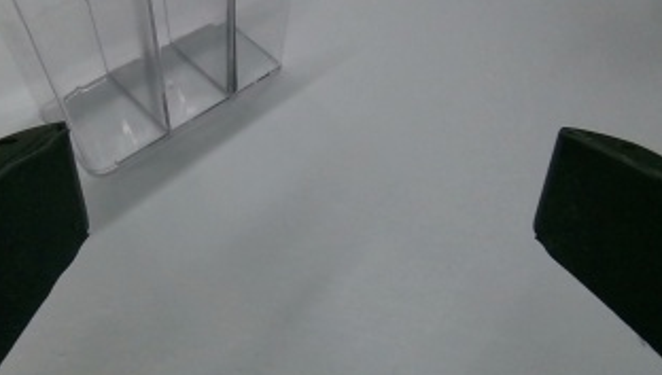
What's the camera depth reading for the spot at 81,102?
1: 0.172 m
2: 0.121 m
1
What's the camera depth reading for the organiser seen at 143,47?
1: 0.363 m
2: 0.176 m
2
What's the camera depth reading for the spot at 98,70?
1: 0.167 m
2: 0.052 m
3: 0.093 m
4: 0.299 m
1
What's the camera depth reading for the spot at 629,206?
1: 0.133 m
2: 0.076 m
3: 0.234 m
4: 0.412 m
2
What's the camera depth reading for the spot at 283,132?
1: 0.517 m
2: 0.245 m
2
